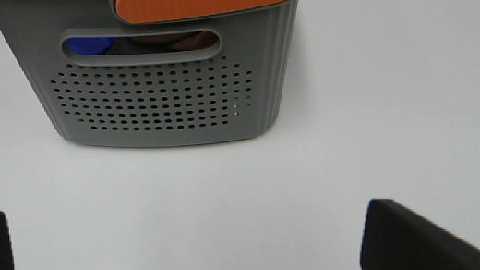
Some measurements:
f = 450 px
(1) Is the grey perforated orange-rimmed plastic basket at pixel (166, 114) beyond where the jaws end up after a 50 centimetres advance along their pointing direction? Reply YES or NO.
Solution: NO
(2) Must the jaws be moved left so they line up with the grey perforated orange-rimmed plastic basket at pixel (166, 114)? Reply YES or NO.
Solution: YES
